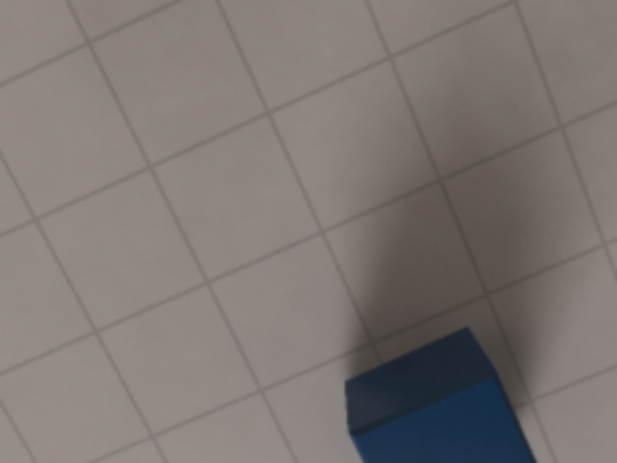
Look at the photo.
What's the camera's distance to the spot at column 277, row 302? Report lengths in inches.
Around 7.7in.
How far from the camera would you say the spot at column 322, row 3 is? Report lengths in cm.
The camera is 18.4cm from the spot at column 322, row 3.
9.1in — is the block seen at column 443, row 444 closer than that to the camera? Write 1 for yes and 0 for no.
1
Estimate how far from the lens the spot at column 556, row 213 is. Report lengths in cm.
That's 19.0cm.
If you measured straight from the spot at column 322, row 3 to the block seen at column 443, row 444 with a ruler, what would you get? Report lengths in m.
Roughly 0.104m.
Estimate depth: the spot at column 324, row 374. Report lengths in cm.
Its depth is about 19.8cm.
